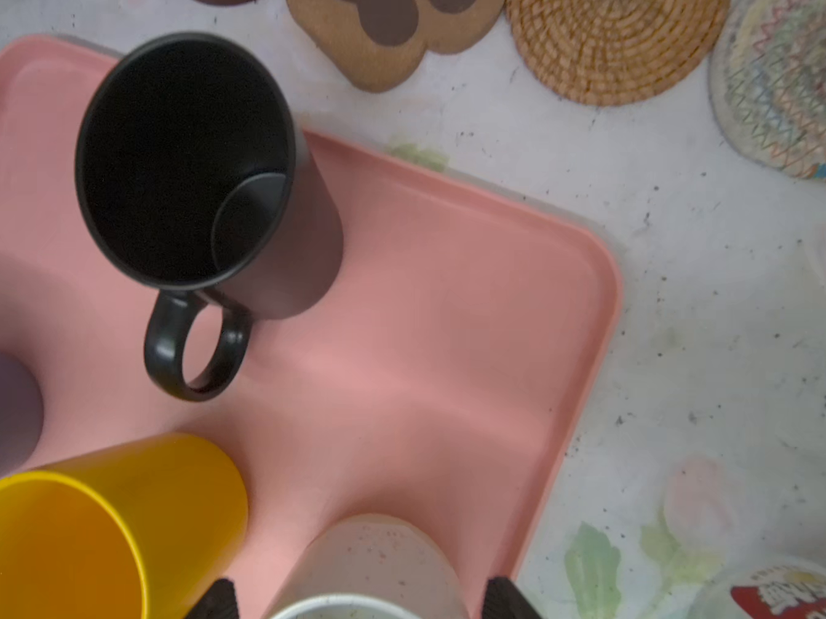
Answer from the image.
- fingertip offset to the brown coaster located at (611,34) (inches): right: 5, then up: 5, then forward: 8
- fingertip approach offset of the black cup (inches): 7
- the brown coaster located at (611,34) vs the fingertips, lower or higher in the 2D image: higher
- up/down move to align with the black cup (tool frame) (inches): up: 2
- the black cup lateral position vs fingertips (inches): left: 3
